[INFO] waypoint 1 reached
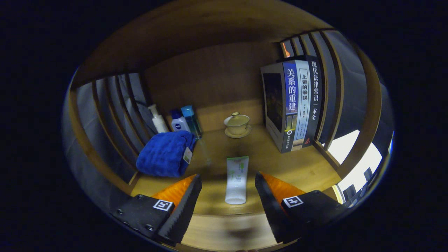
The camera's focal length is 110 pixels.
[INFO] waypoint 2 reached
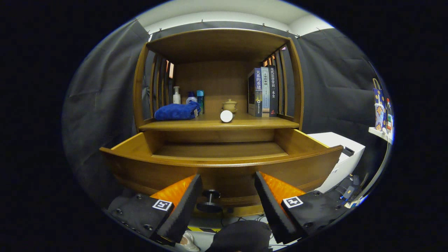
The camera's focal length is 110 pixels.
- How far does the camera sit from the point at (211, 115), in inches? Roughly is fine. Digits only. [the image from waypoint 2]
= 22
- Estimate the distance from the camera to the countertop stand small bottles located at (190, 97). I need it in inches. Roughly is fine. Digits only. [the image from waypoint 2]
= 23
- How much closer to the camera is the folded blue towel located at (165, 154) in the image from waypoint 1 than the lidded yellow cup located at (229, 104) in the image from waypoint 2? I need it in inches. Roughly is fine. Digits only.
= 12
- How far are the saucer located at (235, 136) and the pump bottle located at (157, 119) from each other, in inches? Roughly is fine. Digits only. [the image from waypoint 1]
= 12
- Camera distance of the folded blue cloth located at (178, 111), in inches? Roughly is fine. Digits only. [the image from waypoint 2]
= 16
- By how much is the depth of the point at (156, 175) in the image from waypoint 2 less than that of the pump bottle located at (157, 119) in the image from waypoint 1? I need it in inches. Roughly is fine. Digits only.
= 10
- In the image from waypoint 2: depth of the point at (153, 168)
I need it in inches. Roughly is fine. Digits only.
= 6
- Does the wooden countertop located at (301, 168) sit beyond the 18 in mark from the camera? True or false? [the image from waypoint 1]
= False.
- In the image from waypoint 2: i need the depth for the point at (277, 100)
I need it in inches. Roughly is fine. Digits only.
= 18
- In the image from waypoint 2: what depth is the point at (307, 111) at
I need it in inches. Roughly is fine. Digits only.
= 39
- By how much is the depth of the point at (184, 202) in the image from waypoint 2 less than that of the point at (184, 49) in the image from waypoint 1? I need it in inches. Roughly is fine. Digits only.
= 7
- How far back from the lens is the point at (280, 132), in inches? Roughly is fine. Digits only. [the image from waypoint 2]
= 17
